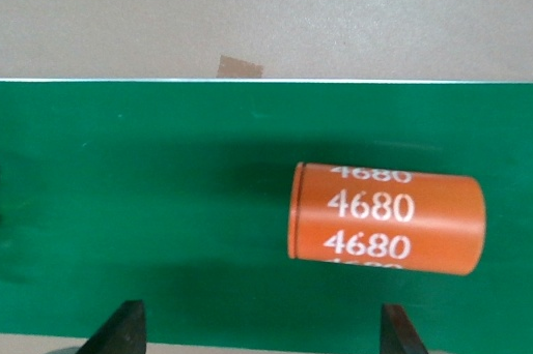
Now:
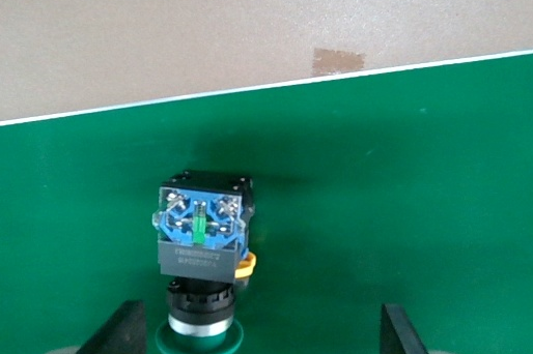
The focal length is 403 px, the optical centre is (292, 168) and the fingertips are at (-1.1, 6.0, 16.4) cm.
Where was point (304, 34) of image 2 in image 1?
[213, 42]
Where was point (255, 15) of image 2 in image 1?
[173, 18]
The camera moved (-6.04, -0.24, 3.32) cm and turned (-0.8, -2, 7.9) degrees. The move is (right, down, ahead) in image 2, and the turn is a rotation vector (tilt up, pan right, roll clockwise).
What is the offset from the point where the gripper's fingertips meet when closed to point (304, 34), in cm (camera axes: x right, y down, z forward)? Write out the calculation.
Same point in image 1: (213, 42)
Lens distortion: small
Corrected for the turn = (213, 42) rotated by (0.8, 2, -7.9) degrees = (210, 48)
Parallax in x = 210 - 304 = -94 px
Pixels from centre = 210 - 292 = -82 px
Depth = (focal length * move right - pixels from centre * move ahead) / parallax = (403 * (-6.04) - (-82) * 3.32) / (-94) = (-2434.12 - (-272.24)) / (-94) = -2161.88 / (-94) = 23.0 cm
Right of the camera = (x - centre x) * depth / focal length = (304 - 292) * 23.0 / 403 = 0.7 cm
Down from the camera = (y - centre y) * depth / focal length = (34 - 168) * 23.0 / 403 = -7.6 cm
From the fingertips = (right, down, depth) - fingertips = (0.7, -7.6, 23.0) - (-1.1, 6.0, 16.4) = (1.8, -13.6, 6.6) cm
Between the fingers? no
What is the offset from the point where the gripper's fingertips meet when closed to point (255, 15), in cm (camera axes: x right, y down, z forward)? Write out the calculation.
Same point in image 1: (173, 18)
Lens distortion: small
Corrected for the turn = (173, 18) rotated by (0.8, 2, -7.9) degrees = (168, 30)
Parallax in x = 168 - 255 = -87 px
Pixels from centre = 168 - 292 = -124 px
Depth = (focal length * move right - pixels from centre * move ahead) / parallax = (403 * (-6.04) - (-124) * 3.32) / (-87) = (-2434.12 - (-411.68)) / (-87) = -2022.44 / (-87) = 23.2 cm
Right of the camera = (x - centre x) * depth / focal length = (255 - 292) * 23.2 / 403 = -2.1 cm
Down from the camera = (y - centre y) * depth / focal length = (15 - 168) * 23.2 / 403 = -8.8 cm
From the fingertips = (right, down, depth) - fingertips = (-2.1, -8.8, 23.2) - (-1.1, 6.0, 16.4) = (-1.0, -14.8, 6.8) cm
Between the fingers? no
